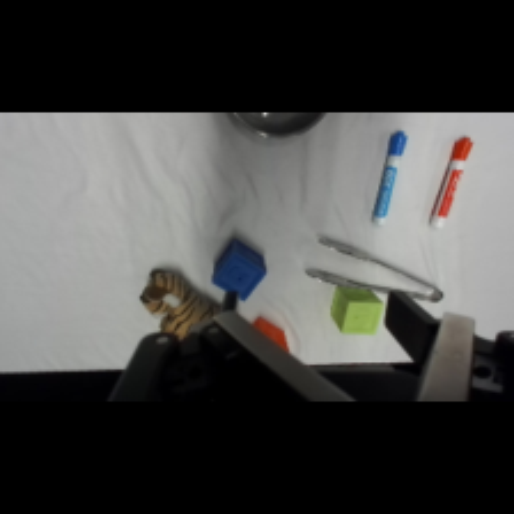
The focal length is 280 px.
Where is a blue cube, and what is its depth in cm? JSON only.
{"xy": [239, 269], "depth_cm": 38.3}
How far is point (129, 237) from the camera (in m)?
0.402
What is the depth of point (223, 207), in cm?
39.6
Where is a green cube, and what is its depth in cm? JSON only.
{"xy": [356, 310], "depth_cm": 41.8}
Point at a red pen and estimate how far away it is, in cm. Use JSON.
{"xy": [450, 180], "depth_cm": 39.2}
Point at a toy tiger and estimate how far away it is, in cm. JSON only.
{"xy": [177, 304], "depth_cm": 43.2}
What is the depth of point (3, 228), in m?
0.384
